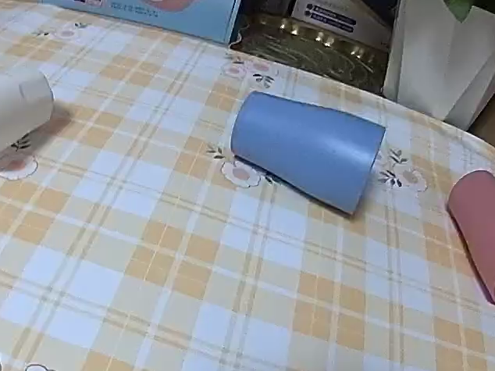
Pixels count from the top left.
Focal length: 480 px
the blue cup near <323, 150> how wide
[cm] Tell me briefly.
Answer:
6.2 cm or so.
camera to the flower vase near <449, 65> distance pls
[cm] Tell me briefly.
Answer:
44.8 cm.
